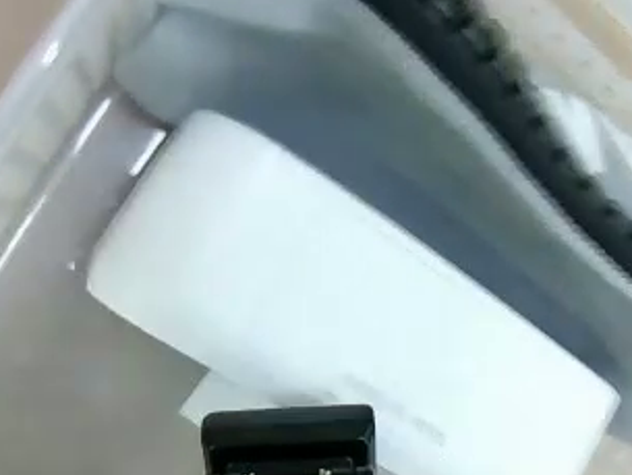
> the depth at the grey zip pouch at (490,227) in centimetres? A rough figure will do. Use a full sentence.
The range from the camera to the grey zip pouch at (490,227) is 16 centimeters.
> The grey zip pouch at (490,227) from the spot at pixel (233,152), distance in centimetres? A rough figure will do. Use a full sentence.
The distance of the grey zip pouch at (490,227) from the spot at pixel (233,152) is about 6 centimeters.
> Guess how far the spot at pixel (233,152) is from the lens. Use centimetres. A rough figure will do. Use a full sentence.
The estimated depth of the spot at pixel (233,152) from the camera is 16 centimeters.
